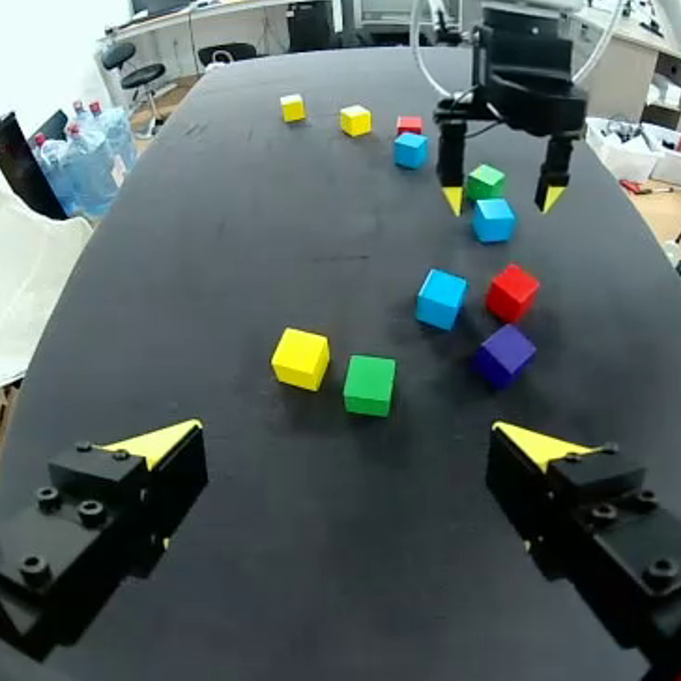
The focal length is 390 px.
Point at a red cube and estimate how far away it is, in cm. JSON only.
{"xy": [511, 290], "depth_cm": 28.5}
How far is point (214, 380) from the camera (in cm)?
28.5
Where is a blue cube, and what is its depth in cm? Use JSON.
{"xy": [442, 296], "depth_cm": 28.7}
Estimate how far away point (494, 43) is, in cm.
22.7
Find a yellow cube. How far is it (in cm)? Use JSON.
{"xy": [300, 360], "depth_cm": 26.0}
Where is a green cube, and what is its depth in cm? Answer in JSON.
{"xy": [371, 375], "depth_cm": 25.0}
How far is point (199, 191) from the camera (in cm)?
45.0
